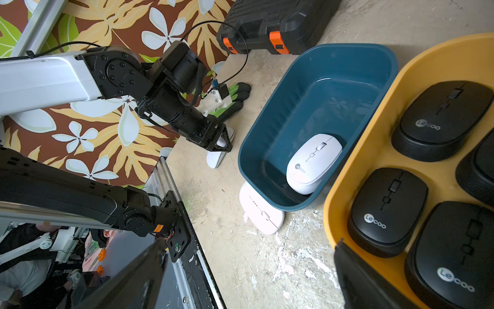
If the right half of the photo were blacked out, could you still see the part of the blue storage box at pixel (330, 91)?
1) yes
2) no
2
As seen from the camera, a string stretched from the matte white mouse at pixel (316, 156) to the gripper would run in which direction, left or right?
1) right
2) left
2
